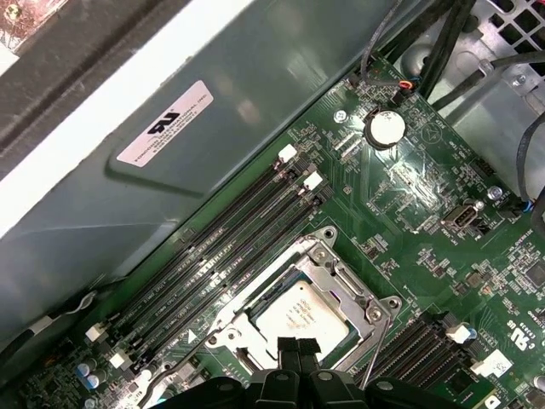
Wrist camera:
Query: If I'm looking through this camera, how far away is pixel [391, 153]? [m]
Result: Approximately 0.199 m
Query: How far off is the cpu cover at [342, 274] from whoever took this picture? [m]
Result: Approximately 0.193 m
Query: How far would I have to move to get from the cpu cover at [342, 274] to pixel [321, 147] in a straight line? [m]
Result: Approximately 0.075 m
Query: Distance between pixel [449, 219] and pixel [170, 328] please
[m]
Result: Approximately 0.176 m
